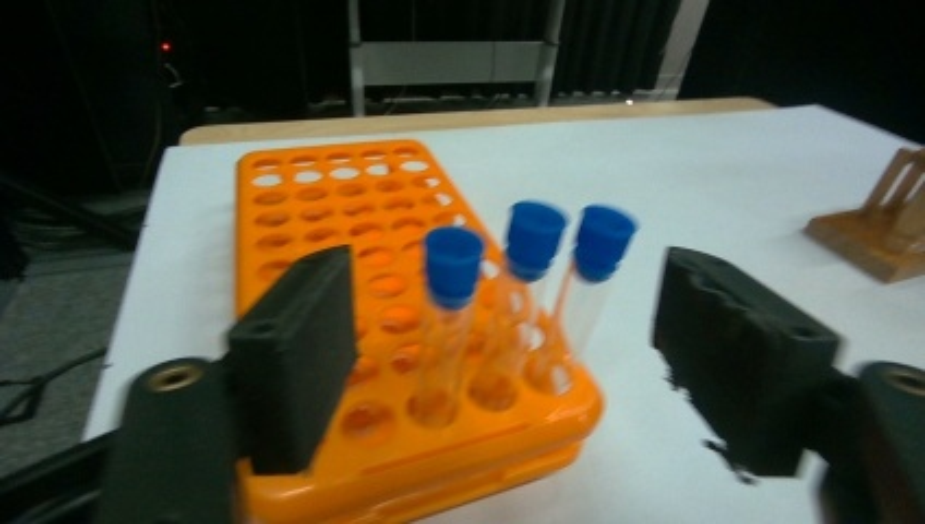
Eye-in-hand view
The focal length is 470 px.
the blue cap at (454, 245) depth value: 12.3 cm
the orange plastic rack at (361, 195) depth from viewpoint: 27.1 cm
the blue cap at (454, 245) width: 1.3 cm
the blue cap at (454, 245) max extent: 2.2 cm
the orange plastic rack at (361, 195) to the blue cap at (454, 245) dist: 16.1 cm
